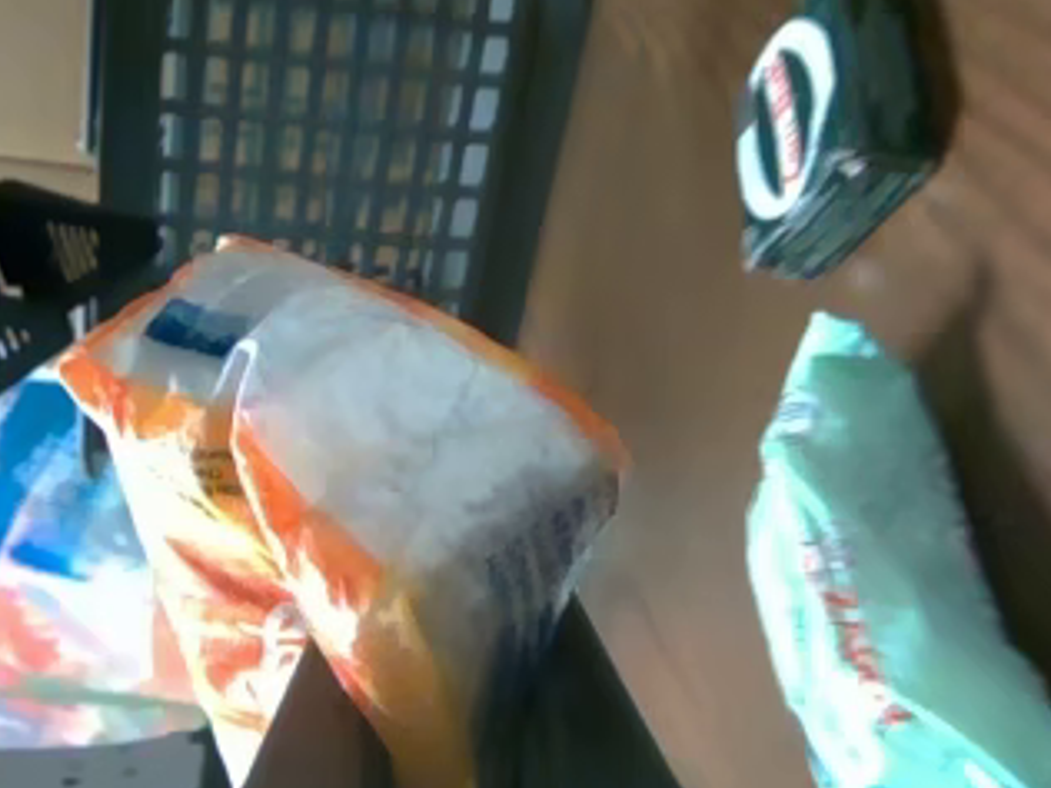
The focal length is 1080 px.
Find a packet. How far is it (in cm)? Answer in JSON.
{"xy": [946, 759], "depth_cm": 19.3}
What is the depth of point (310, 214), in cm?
66.4
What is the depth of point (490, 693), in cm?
7.2
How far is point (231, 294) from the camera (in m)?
0.102
